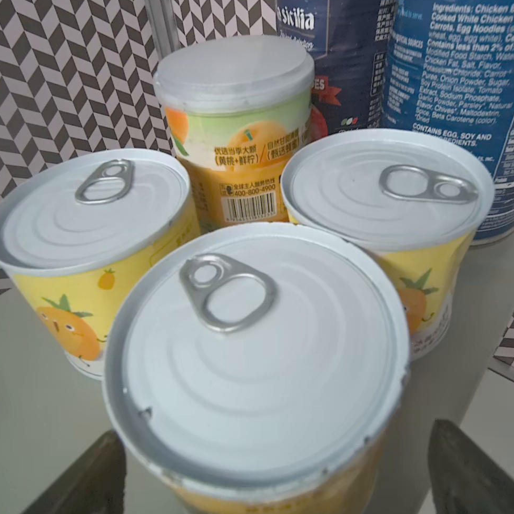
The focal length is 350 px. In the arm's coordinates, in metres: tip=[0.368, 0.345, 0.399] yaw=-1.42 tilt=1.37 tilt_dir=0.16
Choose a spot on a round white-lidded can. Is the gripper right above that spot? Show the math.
Round white-lidded can: pixel (258, 352)
Spot straight below the gripper: (265, 454)
Offset right in the image ≈ 0.001 m
Offset up in the image ≈ 0.011 m
Image right, in the arm's axes = (cos(yaw), sin(yaw)) = (cos(-1.42), sin(-1.42)) = (0.150, -0.989)
Image up, in the arm's axes = (-sin(yaw), cos(yaw)) = (0.989, 0.150)
Move = offset right * image right + offset up * image up = 0.001 * (0.150, -0.989) + 0.011 * (0.989, 0.150) = (0.011, 0.001) m
New position = tip + move = (0.368, 0.345) + (0.011, 0.001) = (0.379, 0.346) m
Distance to move = sqrt(0.011^2 + 0.001^2) = 0.011 m
Lined up (within 0.02 m)? 0.011 < 0.02, so yes
